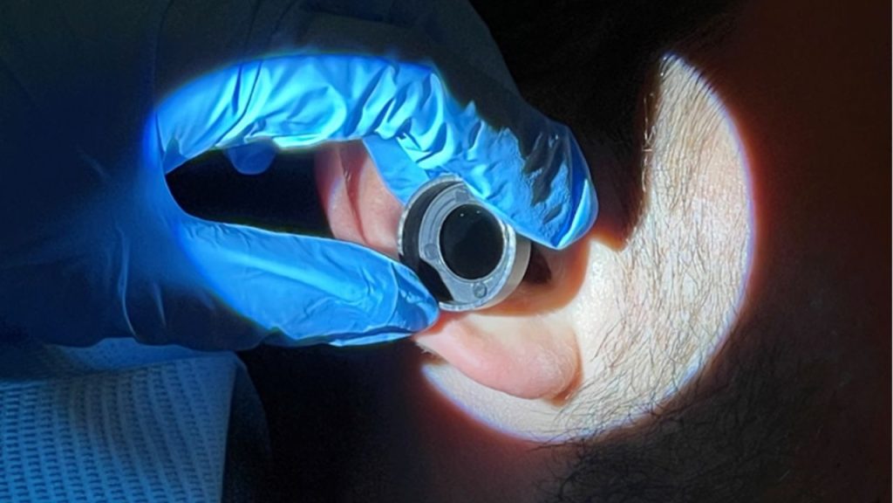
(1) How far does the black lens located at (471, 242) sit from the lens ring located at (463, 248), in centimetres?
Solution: 0.2 cm.
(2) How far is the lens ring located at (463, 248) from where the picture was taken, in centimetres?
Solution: 25.9 cm.
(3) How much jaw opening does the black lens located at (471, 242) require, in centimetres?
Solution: 1.3 cm.
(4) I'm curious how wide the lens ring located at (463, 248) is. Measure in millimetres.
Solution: 24 mm.
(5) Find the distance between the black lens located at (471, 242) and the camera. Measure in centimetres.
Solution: 25.8 cm.
